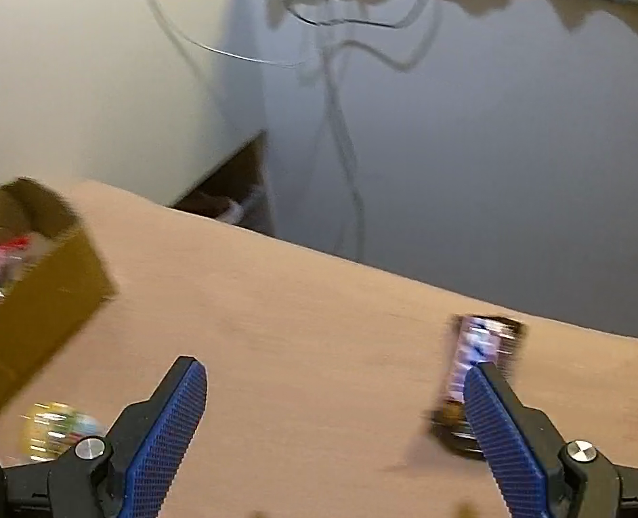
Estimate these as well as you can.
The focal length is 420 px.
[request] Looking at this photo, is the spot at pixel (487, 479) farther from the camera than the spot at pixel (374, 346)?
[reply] Nope
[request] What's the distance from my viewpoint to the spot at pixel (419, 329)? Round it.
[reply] 9 inches
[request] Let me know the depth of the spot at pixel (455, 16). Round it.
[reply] 18 inches
